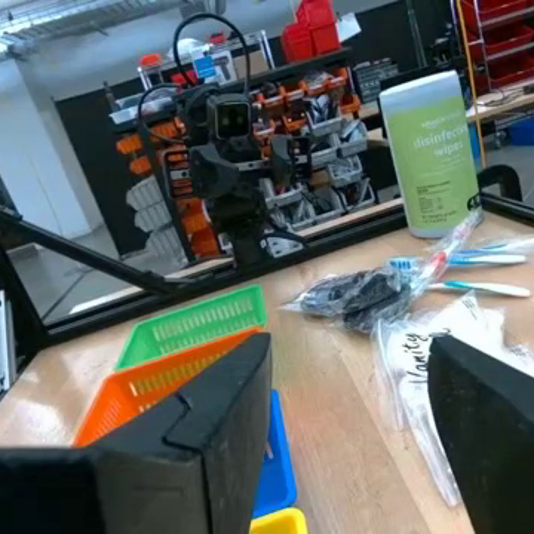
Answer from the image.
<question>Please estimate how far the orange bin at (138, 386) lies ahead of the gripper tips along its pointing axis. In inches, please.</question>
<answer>10.8</answer>
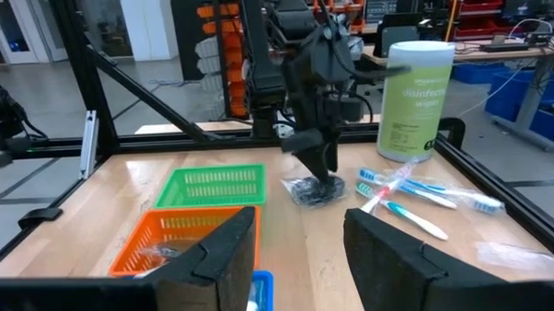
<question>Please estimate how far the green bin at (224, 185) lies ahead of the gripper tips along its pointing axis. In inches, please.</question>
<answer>14.5</answer>
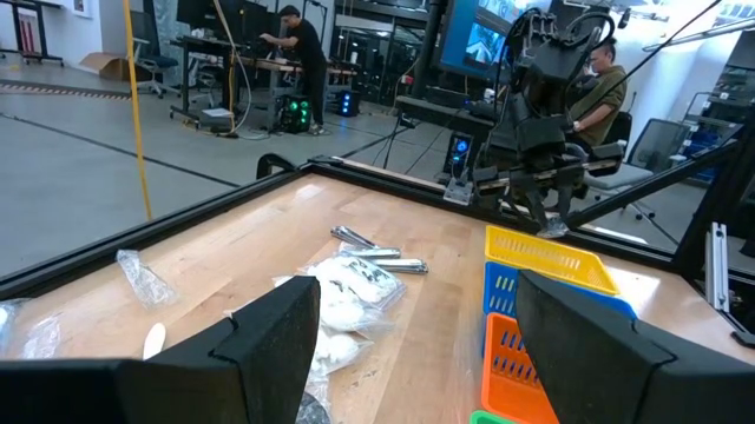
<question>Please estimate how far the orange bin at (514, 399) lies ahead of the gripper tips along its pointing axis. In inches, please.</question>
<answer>6.2</answer>
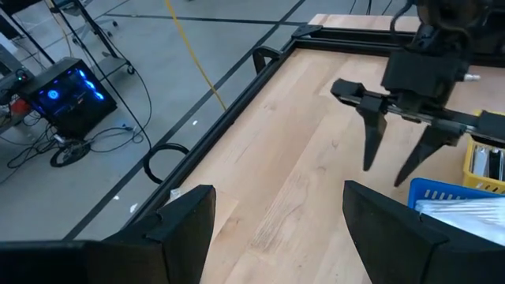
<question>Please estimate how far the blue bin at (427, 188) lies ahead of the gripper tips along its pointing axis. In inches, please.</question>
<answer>6.1</answer>
